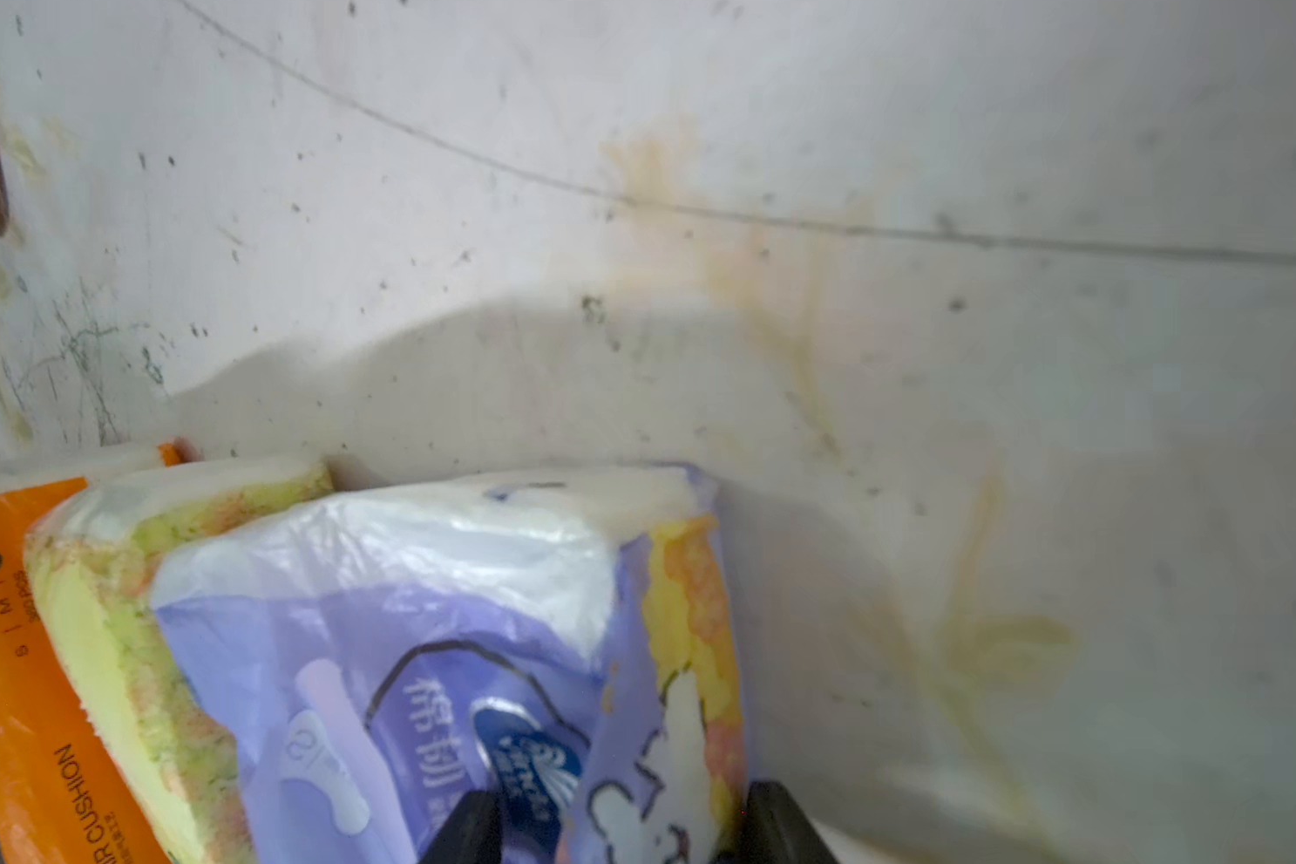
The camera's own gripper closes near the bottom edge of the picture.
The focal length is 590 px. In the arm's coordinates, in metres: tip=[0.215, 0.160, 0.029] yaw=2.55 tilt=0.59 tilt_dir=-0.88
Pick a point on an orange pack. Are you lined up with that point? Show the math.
Orange pack: pixel (16, 832)
Going straight down, the gripper lands at: (619, 818)
Gap right in the image: about -0.164 m
Gap up in the image: about -0.057 m
Image right, in the arm's axes = (cos(yaw), sin(yaw)) = (cos(2.55), sin(2.55)) = (-0.830, 0.558)
Image up, in the arm's axes = (-sin(yaw), cos(yaw)) = (-0.558, -0.830)
Move = gap right * image right + gap up * image up = -0.164 * (-0.830, 0.558) + (-0.057) * (-0.558, -0.830) = (0.168, -0.044) m
New position = tip + move = (0.215, 0.160) + (0.168, -0.044) = (0.383, 0.116) m
Length of the move = sqrt(0.168^2 + (-0.044)^2) = 0.174 m
Lined up (within 0.02 m)? 0.174 >= 0.02, so no
